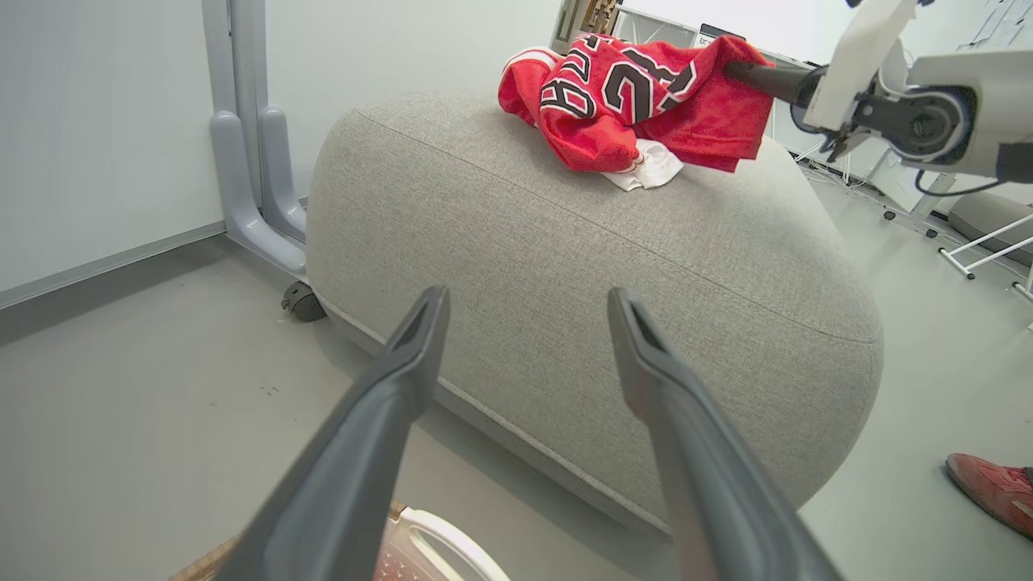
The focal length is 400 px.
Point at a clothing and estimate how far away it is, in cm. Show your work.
Location: (636, 107)
Opposite edges: (503, 109), (768, 112)
Span in the image = sqrt((768 - 503)^2 + (112 - 109)^2) = 265 px
Physical span: about 22.3 cm
Depth = focal length * physical span / span in the image = 400 * 22.3 / 265 = 33.7 cm
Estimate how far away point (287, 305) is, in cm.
54.0
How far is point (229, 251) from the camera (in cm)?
62.8
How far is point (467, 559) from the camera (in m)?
0.237
